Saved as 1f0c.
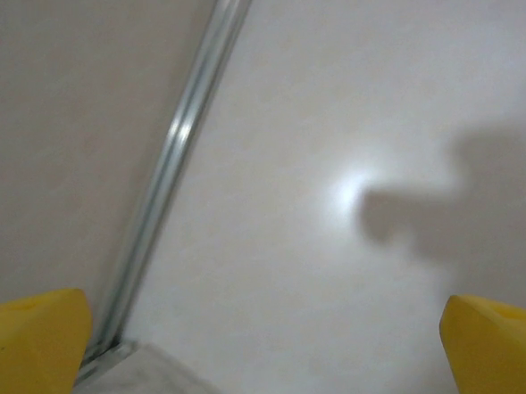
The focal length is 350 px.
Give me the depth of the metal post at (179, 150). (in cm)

Roughly 51.4 centimetres.

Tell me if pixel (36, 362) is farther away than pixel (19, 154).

no

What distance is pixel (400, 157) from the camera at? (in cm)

Estimated at 42.8 centimetres.

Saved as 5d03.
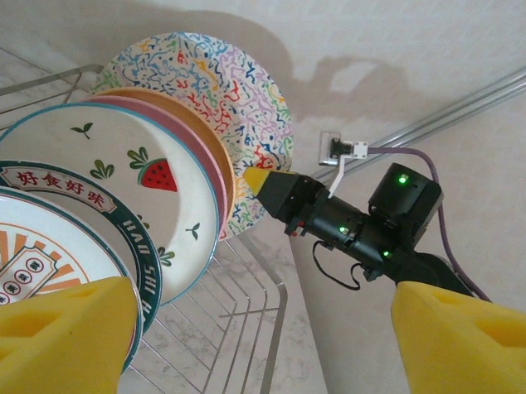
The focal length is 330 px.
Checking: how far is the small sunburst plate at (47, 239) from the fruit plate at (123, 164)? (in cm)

roughly 9.8 centimetres

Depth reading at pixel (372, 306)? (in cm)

Approximately 72.2 centimetres.

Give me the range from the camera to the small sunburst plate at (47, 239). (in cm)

Approximately 20.7 centimetres.

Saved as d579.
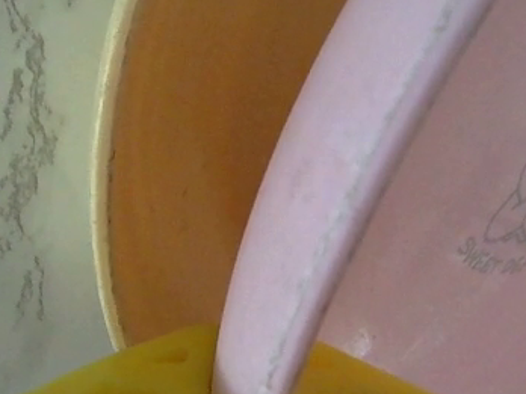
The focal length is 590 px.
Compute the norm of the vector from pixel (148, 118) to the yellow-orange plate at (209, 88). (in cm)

About 1.4 centimetres.

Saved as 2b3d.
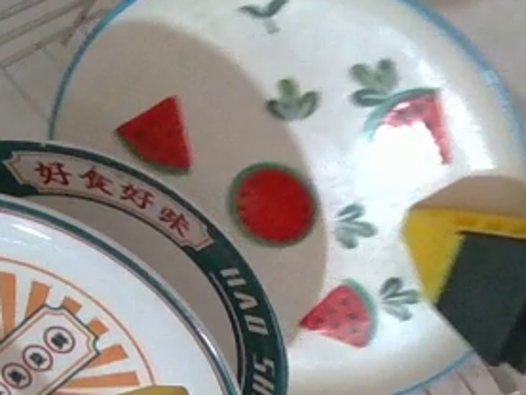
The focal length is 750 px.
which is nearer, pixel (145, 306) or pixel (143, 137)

The nearer one is pixel (145, 306).

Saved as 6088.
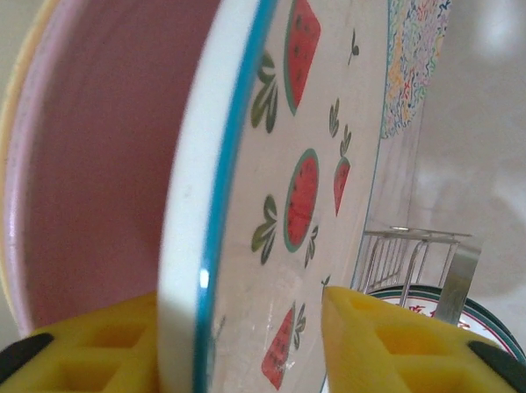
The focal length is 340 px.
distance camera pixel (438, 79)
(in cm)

Around 45.4 centimetres.

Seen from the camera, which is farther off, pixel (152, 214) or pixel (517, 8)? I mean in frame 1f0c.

Pixel (152, 214) is farther.

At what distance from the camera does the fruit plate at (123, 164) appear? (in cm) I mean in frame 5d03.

Depth: 28.6 centimetres.

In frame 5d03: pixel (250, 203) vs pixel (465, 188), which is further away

Pixel (465, 188) is more distant.

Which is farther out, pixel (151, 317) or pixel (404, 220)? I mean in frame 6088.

Pixel (404, 220) is more distant.

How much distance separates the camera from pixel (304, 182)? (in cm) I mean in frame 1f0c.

I'd say 47.2 centimetres.

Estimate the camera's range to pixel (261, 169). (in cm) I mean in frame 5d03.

About 39.2 centimetres from the camera.

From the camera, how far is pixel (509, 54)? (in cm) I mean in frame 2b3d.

It's about 62.4 centimetres away.

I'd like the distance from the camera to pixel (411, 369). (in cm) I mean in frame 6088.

About 5.7 centimetres from the camera.

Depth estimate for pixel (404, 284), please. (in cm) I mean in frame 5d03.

I'd estimate 8.8 centimetres.

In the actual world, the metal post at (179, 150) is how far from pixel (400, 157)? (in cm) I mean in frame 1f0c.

It's about 30.3 centimetres.

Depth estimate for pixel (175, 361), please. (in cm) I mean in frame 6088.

Estimated at 5.7 centimetres.

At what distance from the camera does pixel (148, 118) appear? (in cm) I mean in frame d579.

Estimated at 10.2 centimetres.

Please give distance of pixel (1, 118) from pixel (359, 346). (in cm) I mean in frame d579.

Roughly 8.1 centimetres in a straight line.

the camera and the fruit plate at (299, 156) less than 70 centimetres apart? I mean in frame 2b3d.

yes

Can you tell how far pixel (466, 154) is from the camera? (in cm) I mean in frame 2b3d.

It's about 28.9 centimetres away.

